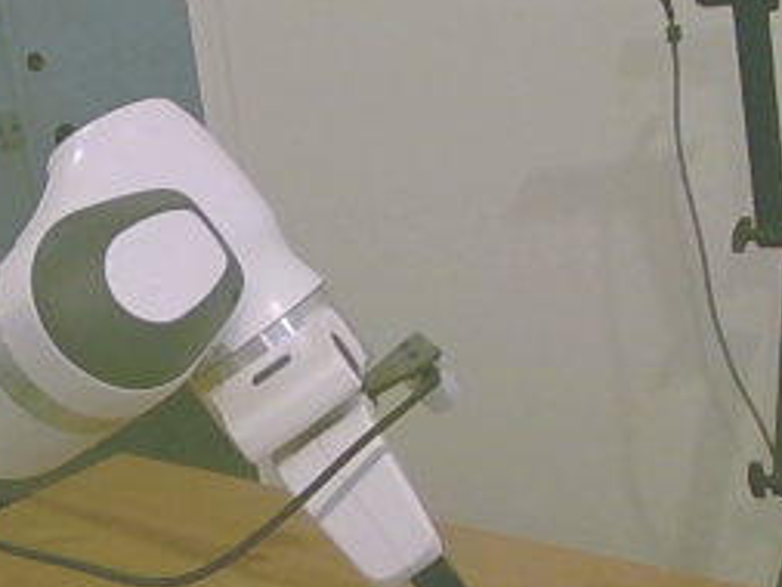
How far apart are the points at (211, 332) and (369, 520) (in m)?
0.109
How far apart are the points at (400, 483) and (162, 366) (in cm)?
11.7
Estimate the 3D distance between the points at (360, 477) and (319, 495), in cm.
2.0
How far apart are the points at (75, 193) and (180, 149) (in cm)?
6.1
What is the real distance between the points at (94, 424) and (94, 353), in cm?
4.8
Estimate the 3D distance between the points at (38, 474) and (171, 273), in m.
0.131
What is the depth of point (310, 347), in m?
0.572
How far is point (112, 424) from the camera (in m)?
0.540
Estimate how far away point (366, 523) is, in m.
0.535
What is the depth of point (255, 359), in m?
0.583
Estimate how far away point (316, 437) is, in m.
0.547
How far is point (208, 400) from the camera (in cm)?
60.3
